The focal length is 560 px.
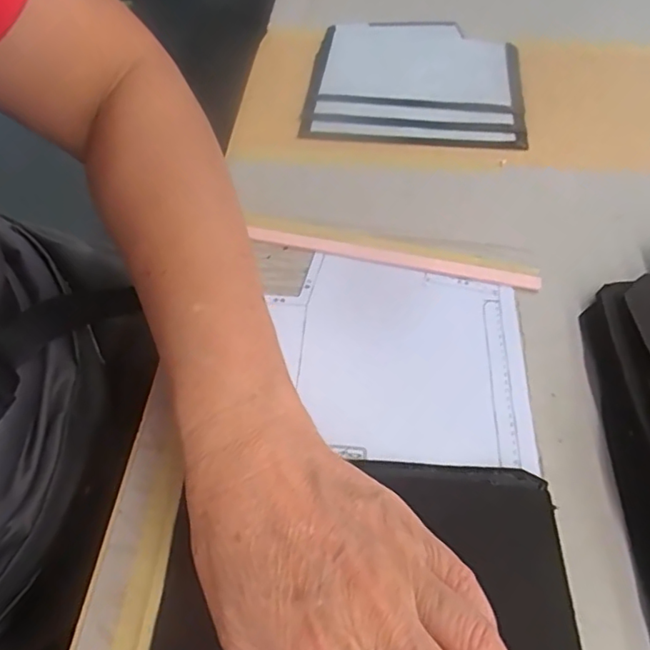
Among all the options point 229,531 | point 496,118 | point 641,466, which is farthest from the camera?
point 496,118

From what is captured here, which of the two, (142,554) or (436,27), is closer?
(142,554)

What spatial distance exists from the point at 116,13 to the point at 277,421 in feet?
0.749

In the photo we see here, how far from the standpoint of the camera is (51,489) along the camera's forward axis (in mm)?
324

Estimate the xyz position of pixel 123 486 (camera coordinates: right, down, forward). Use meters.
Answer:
(-0.097, 0.078, 0.271)

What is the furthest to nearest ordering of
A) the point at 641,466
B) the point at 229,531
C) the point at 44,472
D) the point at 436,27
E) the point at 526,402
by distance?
the point at 436,27
the point at 44,472
the point at 526,402
the point at 641,466
the point at 229,531

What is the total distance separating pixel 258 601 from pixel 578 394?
0.643 ft

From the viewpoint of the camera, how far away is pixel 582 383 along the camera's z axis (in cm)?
30.2

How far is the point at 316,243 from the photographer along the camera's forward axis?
14.03 inches

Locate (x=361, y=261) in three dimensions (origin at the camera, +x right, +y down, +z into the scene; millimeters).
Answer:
(23, -40, 352)

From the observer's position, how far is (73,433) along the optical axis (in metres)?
0.350

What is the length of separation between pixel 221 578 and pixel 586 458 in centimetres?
18.2

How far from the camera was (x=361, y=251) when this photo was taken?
35.5cm

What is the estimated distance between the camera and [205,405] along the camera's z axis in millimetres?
228

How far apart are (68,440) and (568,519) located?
0.284m

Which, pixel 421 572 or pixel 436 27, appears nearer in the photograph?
pixel 421 572

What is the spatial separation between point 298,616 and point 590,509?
147 millimetres

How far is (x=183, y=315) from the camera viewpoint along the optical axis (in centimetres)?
24.4

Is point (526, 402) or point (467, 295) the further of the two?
point (467, 295)

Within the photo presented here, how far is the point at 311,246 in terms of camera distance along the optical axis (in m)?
0.357

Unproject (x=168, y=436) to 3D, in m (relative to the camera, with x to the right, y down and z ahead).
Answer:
(-0.078, 0.056, 0.281)

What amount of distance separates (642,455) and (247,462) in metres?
0.183

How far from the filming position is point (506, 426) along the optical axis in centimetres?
28.7
